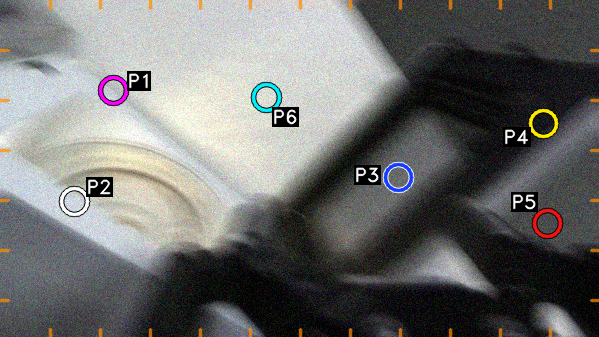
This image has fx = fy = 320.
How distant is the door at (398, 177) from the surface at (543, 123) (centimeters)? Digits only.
15
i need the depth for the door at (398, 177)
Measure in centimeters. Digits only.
37
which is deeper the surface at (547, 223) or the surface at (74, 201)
surface at (547, 223)
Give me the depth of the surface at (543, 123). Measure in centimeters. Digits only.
25
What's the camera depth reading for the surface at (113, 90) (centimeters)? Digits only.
41
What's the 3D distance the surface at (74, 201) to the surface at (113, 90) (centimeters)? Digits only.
23
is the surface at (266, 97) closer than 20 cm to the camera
no
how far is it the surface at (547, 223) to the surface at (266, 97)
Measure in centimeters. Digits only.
187
